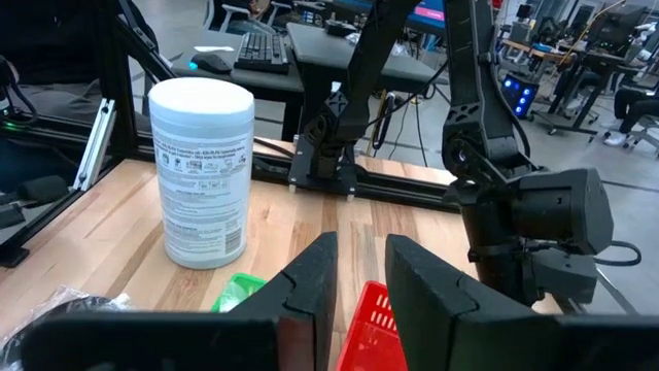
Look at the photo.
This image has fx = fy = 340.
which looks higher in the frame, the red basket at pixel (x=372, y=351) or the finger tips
the finger tips
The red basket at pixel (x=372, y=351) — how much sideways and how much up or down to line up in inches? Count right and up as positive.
+1.4, -9.7
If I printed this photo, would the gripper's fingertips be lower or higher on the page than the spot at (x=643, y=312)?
higher
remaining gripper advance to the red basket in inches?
7.4
